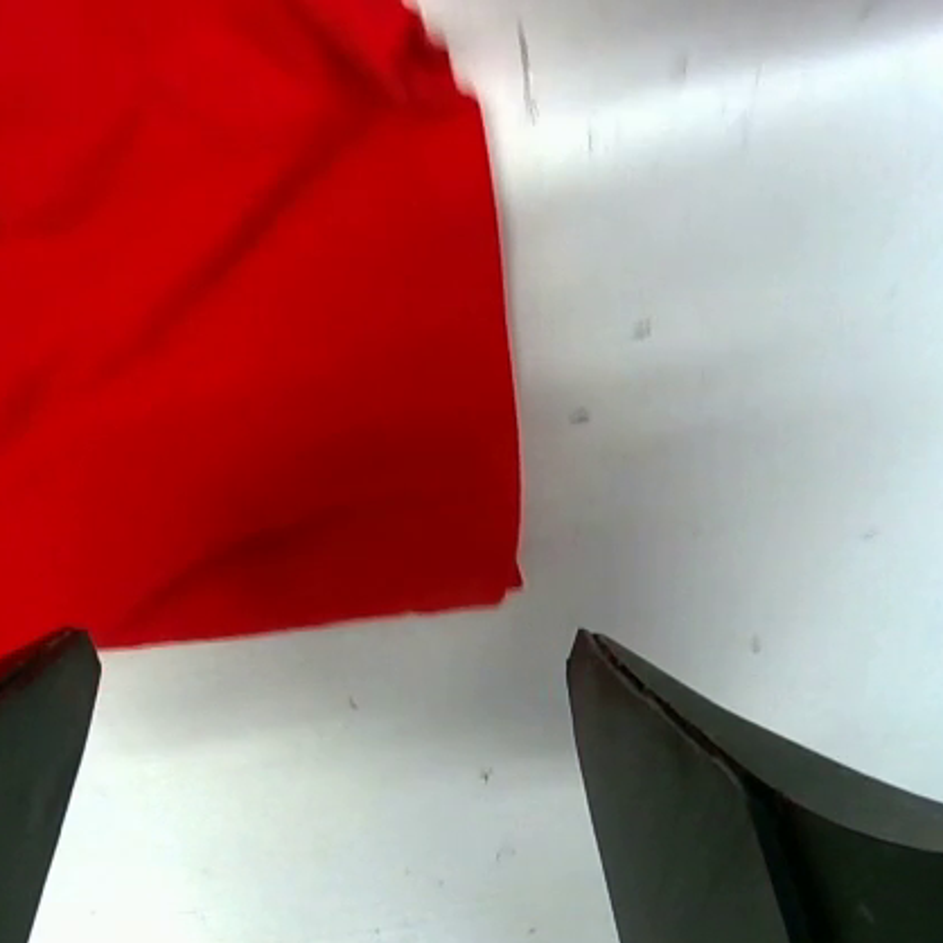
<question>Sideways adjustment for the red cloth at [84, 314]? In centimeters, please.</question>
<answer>Left: 5.4 centimeters.</answer>
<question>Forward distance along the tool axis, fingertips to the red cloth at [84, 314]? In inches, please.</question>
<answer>3.0 inches.</answer>
